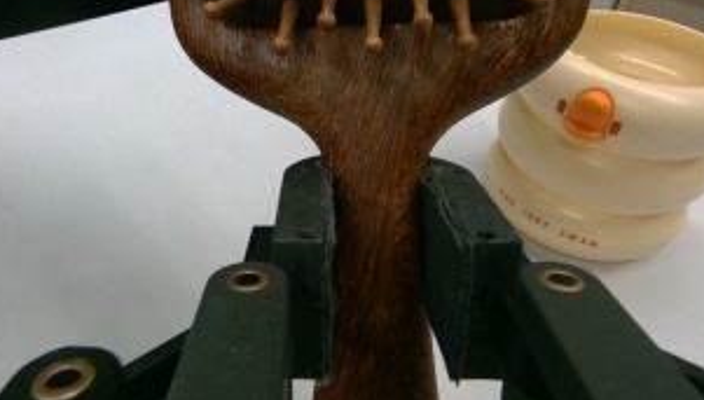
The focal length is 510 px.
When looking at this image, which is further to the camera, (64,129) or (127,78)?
(127,78)

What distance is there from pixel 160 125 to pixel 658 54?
0.29 m

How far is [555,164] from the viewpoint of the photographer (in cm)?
23.8

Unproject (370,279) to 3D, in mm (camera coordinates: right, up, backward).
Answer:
(3, -13, -86)

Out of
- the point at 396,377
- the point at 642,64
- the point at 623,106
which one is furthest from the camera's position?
the point at 642,64

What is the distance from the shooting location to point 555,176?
0.24 metres

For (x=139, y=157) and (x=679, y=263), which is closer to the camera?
(x=679, y=263)

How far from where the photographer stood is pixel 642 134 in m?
0.21

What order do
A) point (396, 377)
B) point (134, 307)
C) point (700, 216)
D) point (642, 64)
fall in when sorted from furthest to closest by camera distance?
point (700, 216) → point (642, 64) → point (134, 307) → point (396, 377)

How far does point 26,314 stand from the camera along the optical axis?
0.22 metres

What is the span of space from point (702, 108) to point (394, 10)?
180mm

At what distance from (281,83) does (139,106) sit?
0.30 metres

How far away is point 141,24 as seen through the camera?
1.439ft

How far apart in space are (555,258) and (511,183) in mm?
44

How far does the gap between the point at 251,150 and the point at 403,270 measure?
9.59 inches

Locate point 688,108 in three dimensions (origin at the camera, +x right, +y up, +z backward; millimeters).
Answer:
(133, 36, -204)

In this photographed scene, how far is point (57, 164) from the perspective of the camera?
0.959 feet

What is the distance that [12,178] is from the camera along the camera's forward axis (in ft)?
0.92

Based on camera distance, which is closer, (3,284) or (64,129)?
(3,284)

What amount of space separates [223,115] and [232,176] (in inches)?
2.59

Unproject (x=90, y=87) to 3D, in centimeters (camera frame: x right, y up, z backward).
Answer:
(-19.2, 8.2, -35.7)

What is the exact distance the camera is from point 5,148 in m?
0.30

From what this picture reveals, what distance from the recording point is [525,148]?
24.9cm
